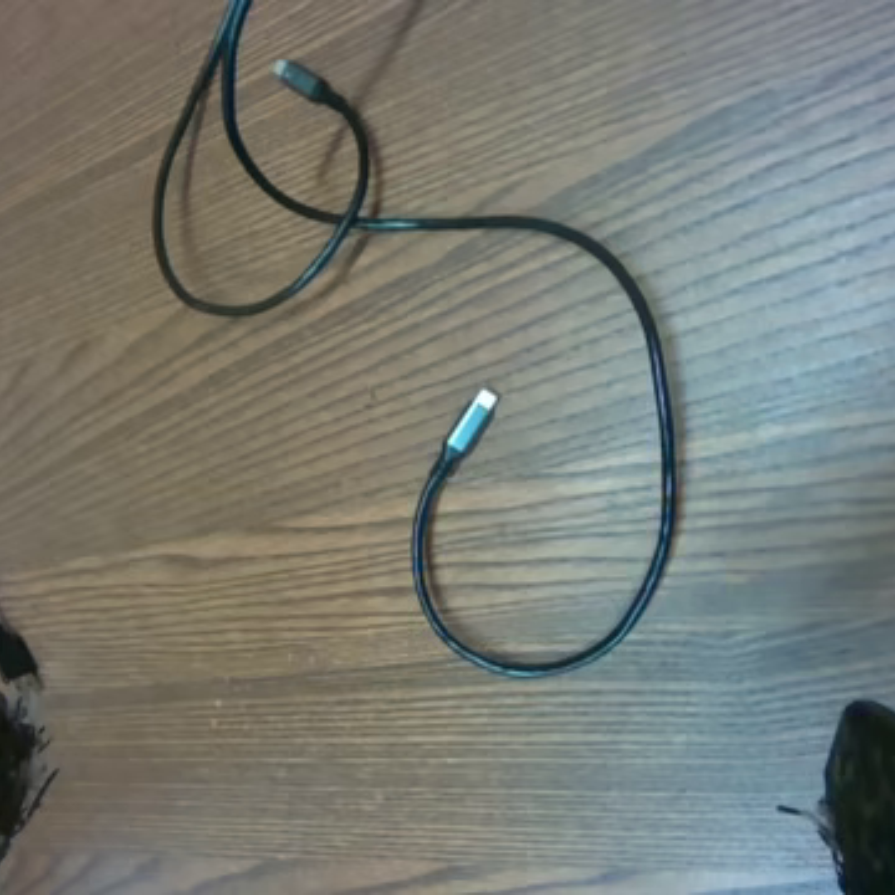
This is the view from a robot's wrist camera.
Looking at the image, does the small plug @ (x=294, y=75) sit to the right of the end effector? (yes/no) no
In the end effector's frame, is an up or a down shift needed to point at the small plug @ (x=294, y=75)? up
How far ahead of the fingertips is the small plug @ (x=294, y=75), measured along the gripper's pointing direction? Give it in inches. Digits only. 13.1
